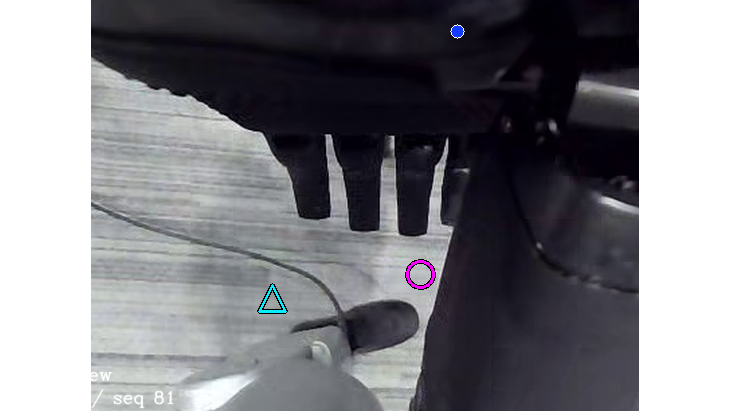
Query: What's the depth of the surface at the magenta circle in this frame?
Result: Approx. 64.2 cm
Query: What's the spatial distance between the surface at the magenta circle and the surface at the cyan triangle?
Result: Approx. 23.0 cm
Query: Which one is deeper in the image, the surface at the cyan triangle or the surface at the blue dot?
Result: The surface at the cyan triangle
